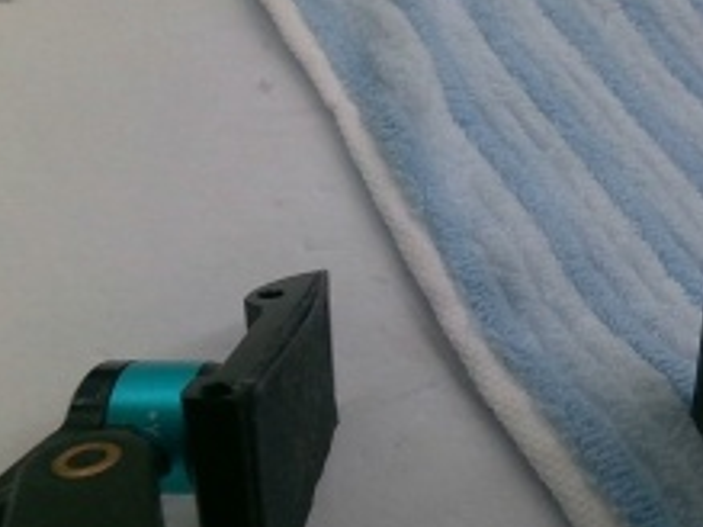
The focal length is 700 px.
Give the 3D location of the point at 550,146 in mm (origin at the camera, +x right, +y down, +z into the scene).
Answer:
(42, -24, 143)

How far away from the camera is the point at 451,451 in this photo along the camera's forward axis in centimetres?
10.5

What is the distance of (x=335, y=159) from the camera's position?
137mm

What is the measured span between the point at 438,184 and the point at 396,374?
4.1 centimetres

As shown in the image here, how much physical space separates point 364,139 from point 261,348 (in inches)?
2.90

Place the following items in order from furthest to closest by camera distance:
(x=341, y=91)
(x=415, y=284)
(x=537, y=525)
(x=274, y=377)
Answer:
(x=341, y=91) > (x=415, y=284) > (x=537, y=525) > (x=274, y=377)

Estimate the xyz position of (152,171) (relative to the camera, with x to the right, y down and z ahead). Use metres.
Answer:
(-0.035, -0.016, 0.133)

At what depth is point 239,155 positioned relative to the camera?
13.7 cm

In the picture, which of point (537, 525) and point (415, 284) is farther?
point (415, 284)

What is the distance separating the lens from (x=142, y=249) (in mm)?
124

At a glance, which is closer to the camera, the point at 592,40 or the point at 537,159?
the point at 537,159

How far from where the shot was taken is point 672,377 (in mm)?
114

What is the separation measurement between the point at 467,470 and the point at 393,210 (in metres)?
0.05

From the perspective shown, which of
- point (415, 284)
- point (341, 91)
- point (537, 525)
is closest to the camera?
point (537, 525)

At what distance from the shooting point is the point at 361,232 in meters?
0.13

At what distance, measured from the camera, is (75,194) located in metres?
0.13

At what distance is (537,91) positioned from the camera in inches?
5.98

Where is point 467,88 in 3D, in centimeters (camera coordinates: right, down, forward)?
(2.5, -3.8, 15.1)

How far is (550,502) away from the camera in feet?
0.33

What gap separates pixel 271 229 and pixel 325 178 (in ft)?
0.05

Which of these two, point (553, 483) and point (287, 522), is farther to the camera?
point (553, 483)

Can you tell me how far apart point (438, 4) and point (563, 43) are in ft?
0.10

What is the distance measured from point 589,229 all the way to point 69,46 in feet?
0.36
